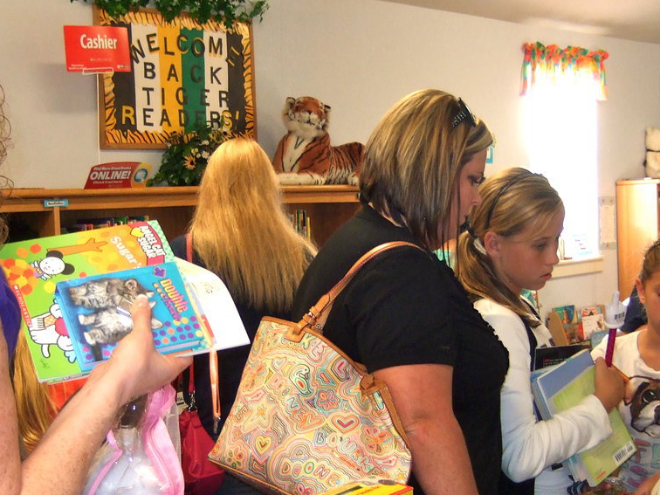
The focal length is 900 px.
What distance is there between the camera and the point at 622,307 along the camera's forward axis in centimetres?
441

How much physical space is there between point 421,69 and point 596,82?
65.9 inches

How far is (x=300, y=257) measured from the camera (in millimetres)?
2535

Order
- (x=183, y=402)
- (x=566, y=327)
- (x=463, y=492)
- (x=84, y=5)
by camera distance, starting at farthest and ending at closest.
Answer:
(x=566, y=327)
(x=84, y=5)
(x=183, y=402)
(x=463, y=492)

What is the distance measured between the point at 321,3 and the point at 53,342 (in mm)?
3460

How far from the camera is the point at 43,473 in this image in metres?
0.87

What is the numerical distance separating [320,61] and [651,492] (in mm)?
3064

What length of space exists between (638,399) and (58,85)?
237 cm

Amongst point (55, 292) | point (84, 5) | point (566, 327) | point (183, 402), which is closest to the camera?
point (55, 292)

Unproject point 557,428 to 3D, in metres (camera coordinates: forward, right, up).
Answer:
(1.62, 0.41, -0.33)

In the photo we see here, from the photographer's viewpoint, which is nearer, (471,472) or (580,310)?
(471,472)

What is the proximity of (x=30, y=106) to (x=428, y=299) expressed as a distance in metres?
2.33

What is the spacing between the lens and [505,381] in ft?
5.35

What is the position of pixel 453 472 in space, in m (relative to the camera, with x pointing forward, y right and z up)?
(1.39, 0.19, -0.35)

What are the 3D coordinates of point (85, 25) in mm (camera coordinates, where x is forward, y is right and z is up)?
(3297, -890, 804)

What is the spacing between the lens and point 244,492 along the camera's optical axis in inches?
91.5

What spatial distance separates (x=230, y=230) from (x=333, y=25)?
209 cm

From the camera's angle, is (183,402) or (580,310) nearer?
(183,402)

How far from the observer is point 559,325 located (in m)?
5.37

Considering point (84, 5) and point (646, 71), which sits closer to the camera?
point (84, 5)

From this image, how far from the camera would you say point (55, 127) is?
337 cm

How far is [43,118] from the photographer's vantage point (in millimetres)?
3332

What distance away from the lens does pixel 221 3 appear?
3.77 m
